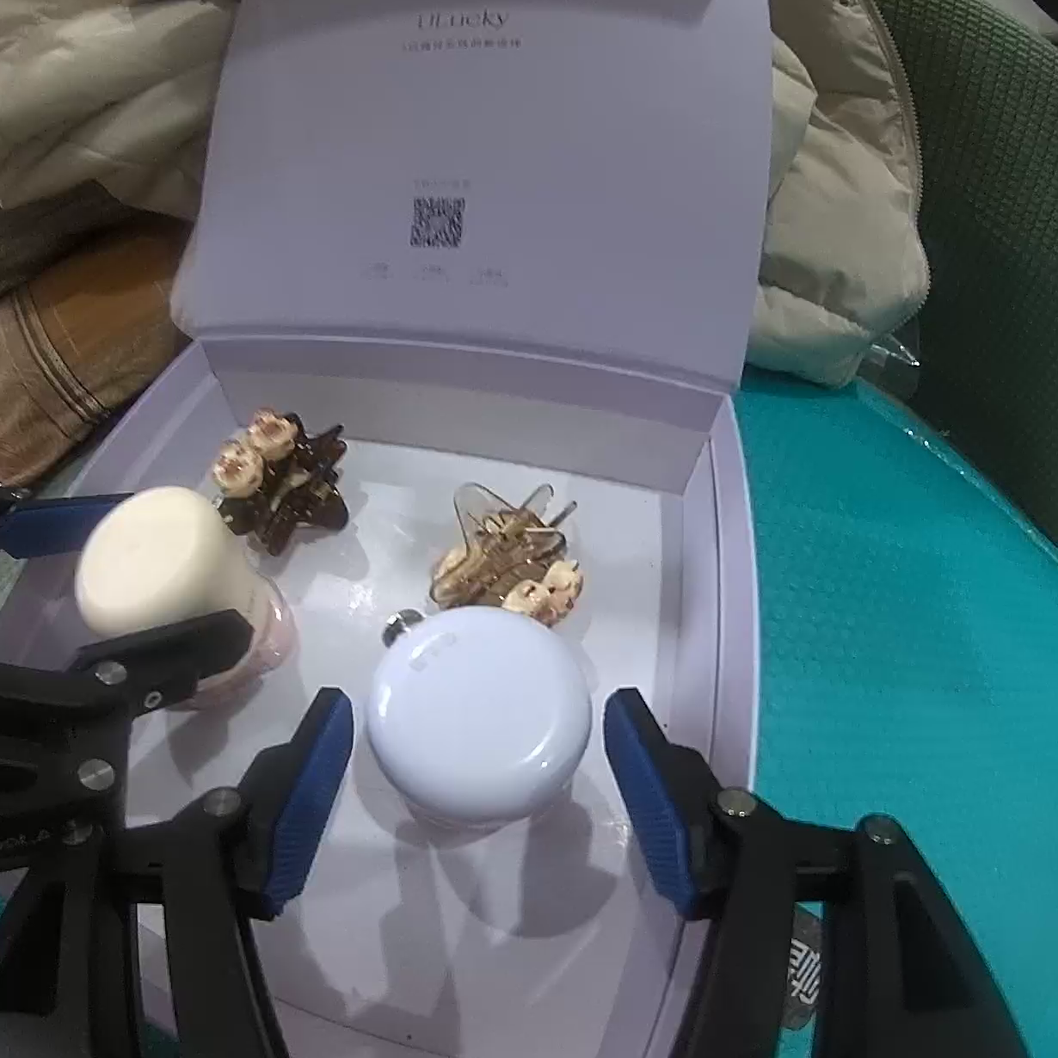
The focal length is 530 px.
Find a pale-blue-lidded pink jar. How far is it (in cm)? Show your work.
Position in the image: (478, 726)
Endpoints: (364, 716), (592, 716)
Size in pixels = 592 − 364 = 228 px
Real size ≈ 4.7 cm
Depth = focal length × real size ÷ size in pixels = 530 × 4.7 ÷ 228 = 10.9 cm
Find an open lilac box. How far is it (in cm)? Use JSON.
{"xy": [730, 567], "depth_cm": 13.4}
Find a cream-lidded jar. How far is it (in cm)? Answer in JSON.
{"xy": [160, 562], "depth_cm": 12.2}
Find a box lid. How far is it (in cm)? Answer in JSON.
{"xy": [482, 154], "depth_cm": 14.0}
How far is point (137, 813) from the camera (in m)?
0.138
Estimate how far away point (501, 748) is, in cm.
9.7
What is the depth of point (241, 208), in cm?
16.3
